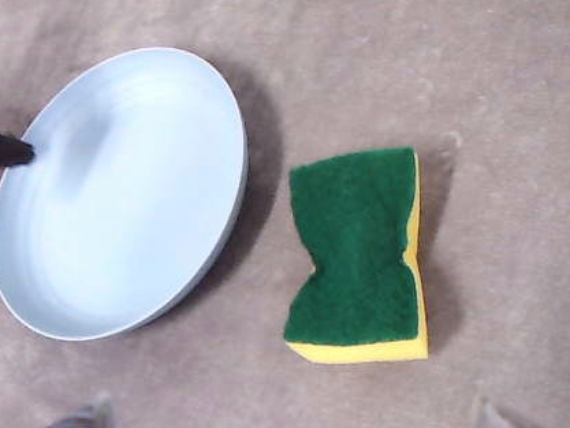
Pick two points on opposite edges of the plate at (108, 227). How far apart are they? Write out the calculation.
True span ≈ 20.0 cm
Edge pixels: (48, 336), (193, 55)
Span in pixels = sqrt((193 - 48)^2 + (336 - 55)^2) = 316 px
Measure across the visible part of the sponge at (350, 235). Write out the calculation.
True span ≈ 10.4 cm
Edge pixels: (346, 154), (357, 361)
Span in pixels = sqrt((357 - 346)^2 + (361 - 154)^2) = 207 px
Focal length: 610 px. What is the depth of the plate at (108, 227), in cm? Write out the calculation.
Distance from the camera = focal length * true span / span in pixels = 610 * 20.0 / 316 = 38.6 cm
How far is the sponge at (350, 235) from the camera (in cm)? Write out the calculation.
Distance from the camera = focal length * true span / span in pixels = 610 * 10.4 / 207 = 30.6 cm
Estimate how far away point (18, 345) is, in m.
0.43
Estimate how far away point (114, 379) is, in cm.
38.3
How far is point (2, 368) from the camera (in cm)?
42.6
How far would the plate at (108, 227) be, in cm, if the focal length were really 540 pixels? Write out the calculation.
Distance from the camera = focal length * true span / span in pixels = 540 * 20.0 / 316 = 34.2 cm
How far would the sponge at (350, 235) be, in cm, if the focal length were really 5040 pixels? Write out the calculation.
Distance from the camera = focal length * true span / span in pixels = 5040 * 10.4 / 207 = 253.2 cm
